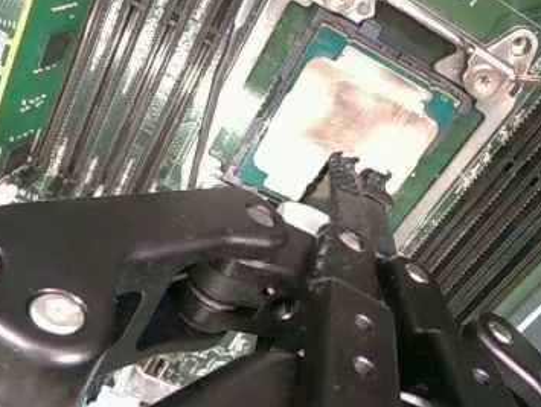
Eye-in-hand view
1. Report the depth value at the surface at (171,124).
Approx. 0.181 meters
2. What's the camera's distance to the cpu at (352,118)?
Approx. 0.170 meters
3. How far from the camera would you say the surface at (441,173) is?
Approx. 0.185 meters
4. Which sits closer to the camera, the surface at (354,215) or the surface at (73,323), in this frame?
The surface at (73,323)
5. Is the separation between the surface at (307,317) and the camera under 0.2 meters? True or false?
True
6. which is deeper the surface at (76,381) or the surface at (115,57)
The surface at (115,57)
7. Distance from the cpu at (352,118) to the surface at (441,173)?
Approx. 0.036 meters
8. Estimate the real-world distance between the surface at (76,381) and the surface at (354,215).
Approx. 0.084 meters
